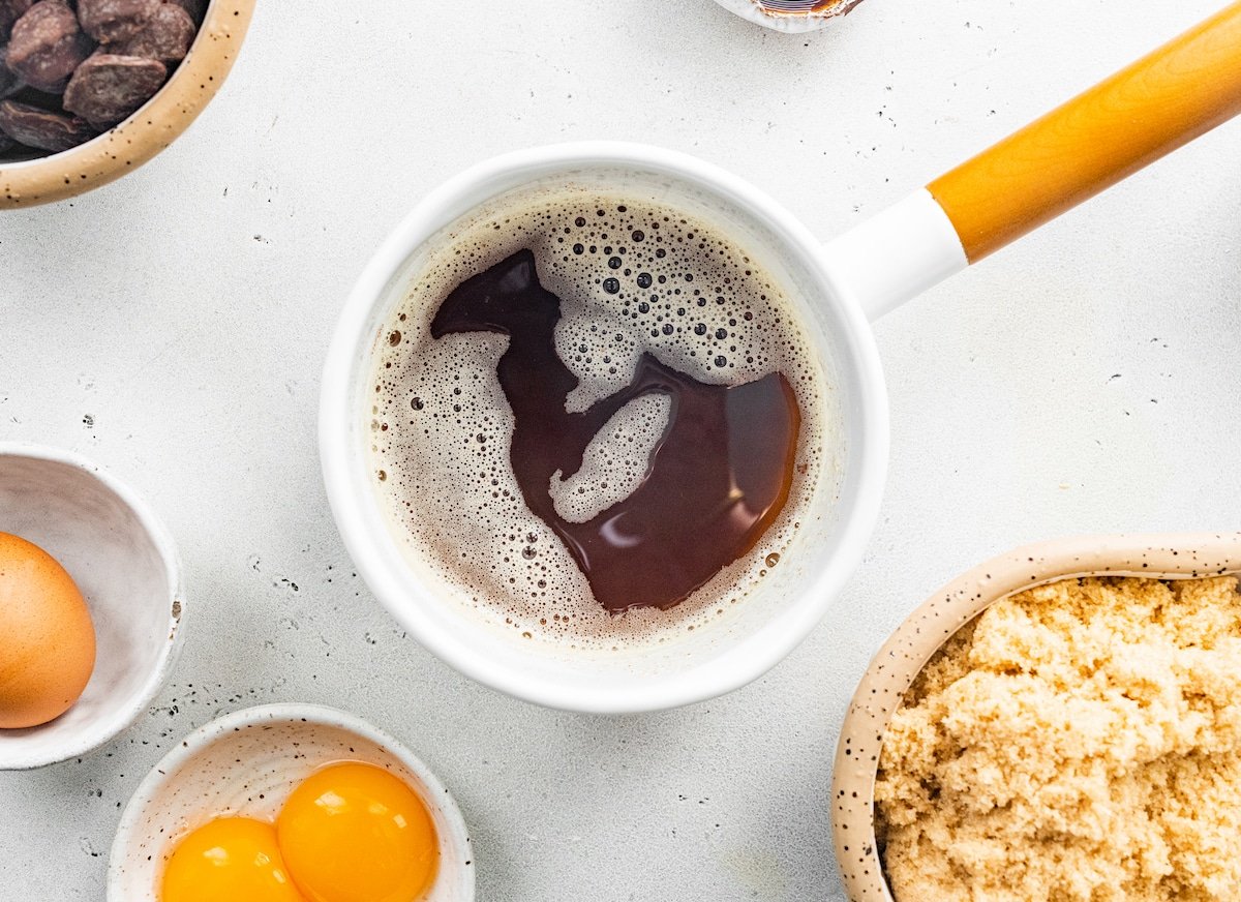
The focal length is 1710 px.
Can you estimate how far the point at <333, 24> is from the chocolate chunk at <112, 87>?
=> 8cm
Give me the depth of the point at <333, 24>.
=> 49cm
Where along the depth axis is the chocolate chunk at <112, 87>, counting from the camera?
=> 43cm
Need depth of the point at <84, 39> from the camera.
=> 43cm
How far into the scene is the point at <688, 549>, counting from the camera?
=> 46cm
